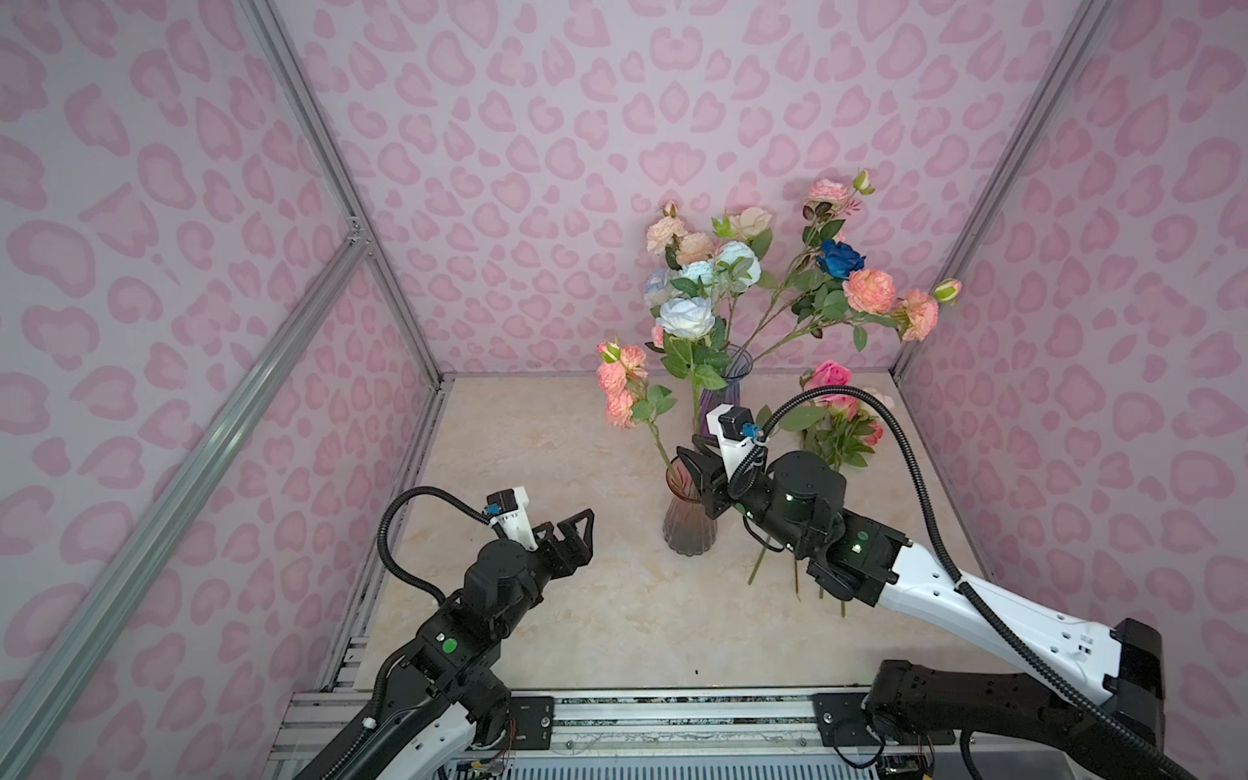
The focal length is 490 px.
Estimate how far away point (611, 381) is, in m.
0.670
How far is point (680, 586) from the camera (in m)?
0.887
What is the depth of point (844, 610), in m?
0.859
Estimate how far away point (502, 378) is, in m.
1.234
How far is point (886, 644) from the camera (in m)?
0.826
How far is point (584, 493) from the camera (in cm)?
102.0
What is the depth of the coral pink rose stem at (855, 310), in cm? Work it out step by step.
Actual size ≈ 12.2 cm
Edges: (851, 271), (859, 349)
Apparent size = √((859 - 851)² + (349 - 271)²) = 78 px
Distance from the camera = focal length × actual size / apparent size = 490 × 12.2 / 78 = 76.6 cm
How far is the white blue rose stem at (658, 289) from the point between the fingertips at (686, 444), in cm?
29.6
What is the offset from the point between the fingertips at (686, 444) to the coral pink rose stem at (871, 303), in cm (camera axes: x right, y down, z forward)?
26.6, -20.0, 1.4
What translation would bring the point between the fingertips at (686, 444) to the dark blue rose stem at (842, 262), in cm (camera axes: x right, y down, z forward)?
24.7, -27.6, 7.0
